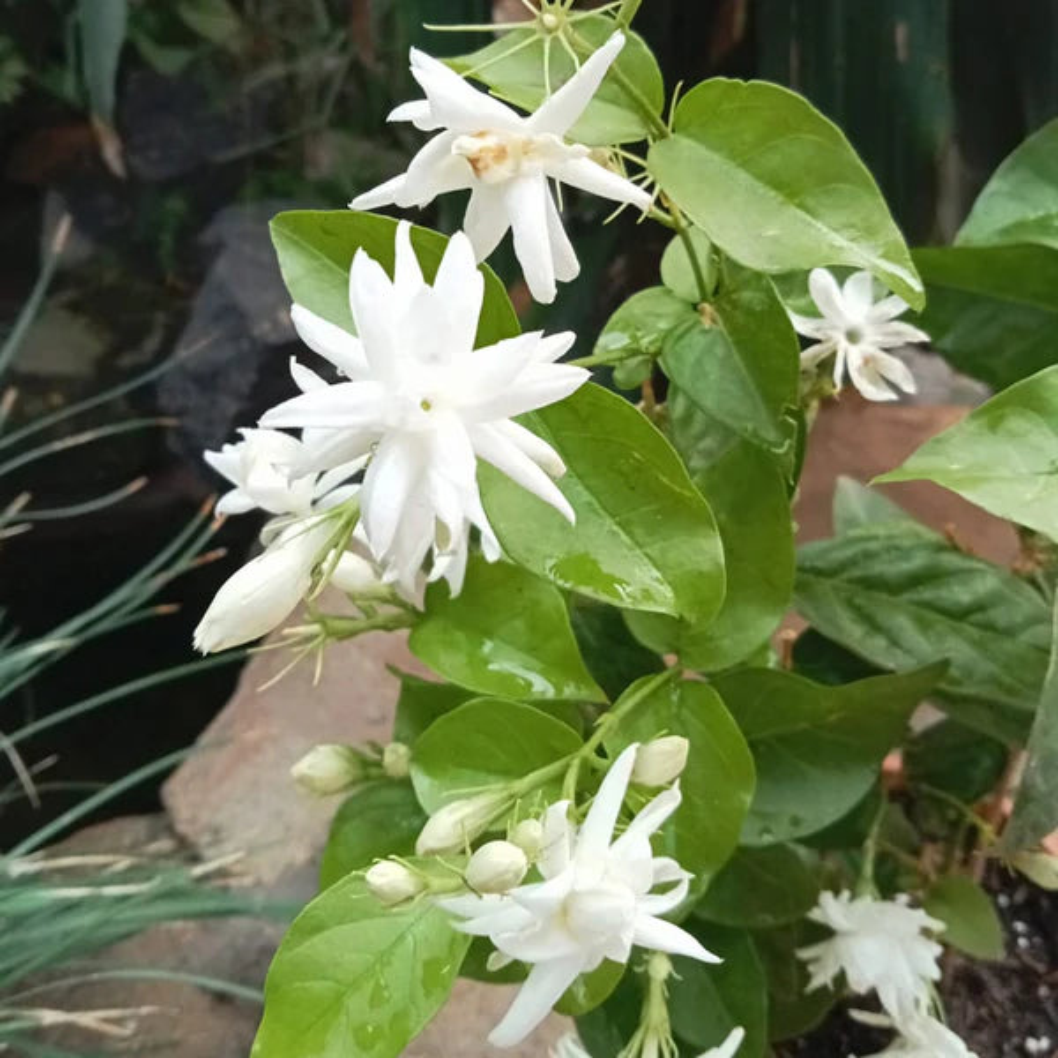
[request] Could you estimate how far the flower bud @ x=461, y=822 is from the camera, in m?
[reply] The camera is 0.249m from the flower bud @ x=461, y=822.
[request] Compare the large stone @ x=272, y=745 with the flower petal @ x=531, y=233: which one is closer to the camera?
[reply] The flower petal, by the look of it.
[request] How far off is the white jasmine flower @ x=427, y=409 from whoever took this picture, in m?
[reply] Roughly 0.222m from the viewpoint.
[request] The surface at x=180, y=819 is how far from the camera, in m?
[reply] Somewhere near 0.479m.
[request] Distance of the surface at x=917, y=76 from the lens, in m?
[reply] Its depth is about 0.477m.
